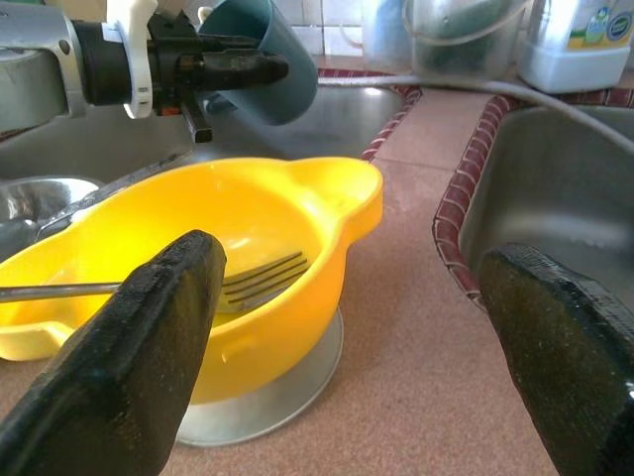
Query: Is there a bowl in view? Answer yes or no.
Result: Yes.
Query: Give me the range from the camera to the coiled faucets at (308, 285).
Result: Coiled faucets not visible.
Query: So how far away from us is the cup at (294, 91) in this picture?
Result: 12.8 inches.
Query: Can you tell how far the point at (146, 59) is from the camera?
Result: 9.0 inches.
